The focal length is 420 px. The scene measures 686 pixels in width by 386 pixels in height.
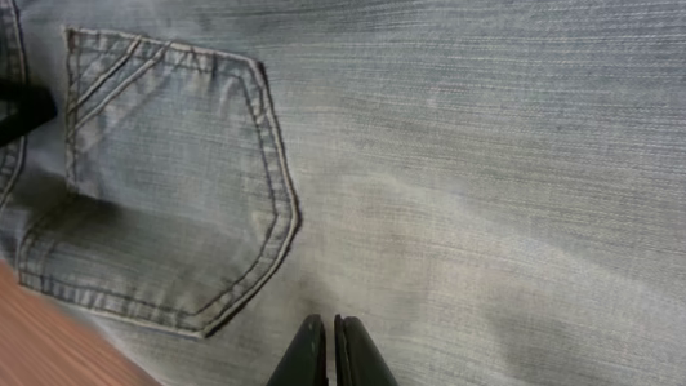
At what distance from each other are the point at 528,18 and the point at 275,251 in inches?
4.40

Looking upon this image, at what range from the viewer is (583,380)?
0.12 meters

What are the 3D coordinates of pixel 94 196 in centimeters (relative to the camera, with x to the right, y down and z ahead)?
(-10.7, 0.2, 17.9)

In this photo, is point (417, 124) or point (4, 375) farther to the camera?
point (4, 375)

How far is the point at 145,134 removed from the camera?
172mm

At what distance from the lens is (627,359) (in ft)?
0.38

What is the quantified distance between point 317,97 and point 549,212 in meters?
0.08

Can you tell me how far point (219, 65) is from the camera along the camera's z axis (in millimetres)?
156

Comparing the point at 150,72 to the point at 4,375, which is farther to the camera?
the point at 4,375

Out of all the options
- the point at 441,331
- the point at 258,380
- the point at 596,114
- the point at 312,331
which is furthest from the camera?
the point at 258,380

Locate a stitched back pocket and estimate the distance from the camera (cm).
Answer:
(163,195), 17.0 cm

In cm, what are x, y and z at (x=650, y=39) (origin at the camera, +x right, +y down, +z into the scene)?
(7.5, -3.7, 10.1)

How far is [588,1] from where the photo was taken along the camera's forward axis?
0.342 ft

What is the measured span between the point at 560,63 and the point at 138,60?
0.513ft

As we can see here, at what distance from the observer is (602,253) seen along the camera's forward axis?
11.4 cm

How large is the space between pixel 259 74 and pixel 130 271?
93mm

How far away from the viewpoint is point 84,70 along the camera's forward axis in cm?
18.2

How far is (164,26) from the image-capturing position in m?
0.16
